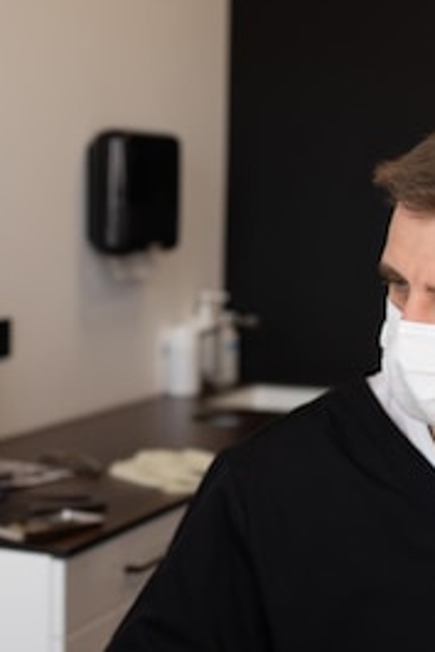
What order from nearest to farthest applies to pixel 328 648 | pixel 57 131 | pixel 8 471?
pixel 328 648 → pixel 8 471 → pixel 57 131

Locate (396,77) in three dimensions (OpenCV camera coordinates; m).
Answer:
(0.48, -0.66, 4.17)

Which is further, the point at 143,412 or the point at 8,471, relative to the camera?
the point at 143,412

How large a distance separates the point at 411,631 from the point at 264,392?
2.72 m

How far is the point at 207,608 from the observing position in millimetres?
1683

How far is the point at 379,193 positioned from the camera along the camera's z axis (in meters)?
4.17

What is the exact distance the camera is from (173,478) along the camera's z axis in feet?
9.90

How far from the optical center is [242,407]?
13.5 feet

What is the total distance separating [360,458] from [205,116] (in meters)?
2.67

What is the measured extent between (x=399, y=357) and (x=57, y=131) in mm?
2037

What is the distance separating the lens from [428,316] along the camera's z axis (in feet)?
5.50

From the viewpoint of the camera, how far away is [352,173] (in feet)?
13.9

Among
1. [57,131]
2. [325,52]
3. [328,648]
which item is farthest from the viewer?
[325,52]

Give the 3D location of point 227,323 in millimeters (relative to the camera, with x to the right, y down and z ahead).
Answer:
(27, -7, 4293)

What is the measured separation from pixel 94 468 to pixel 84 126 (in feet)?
3.18

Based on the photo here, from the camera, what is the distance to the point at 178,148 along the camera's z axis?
12.9ft

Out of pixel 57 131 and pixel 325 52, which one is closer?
pixel 57 131

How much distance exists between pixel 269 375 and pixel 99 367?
2.40 ft

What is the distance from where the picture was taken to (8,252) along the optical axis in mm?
3399

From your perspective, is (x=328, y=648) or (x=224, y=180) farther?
(x=224, y=180)

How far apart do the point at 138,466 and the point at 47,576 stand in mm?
682

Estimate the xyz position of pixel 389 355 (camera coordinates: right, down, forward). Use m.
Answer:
(0.19, 0.03, 1.70)

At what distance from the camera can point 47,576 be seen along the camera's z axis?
2441mm
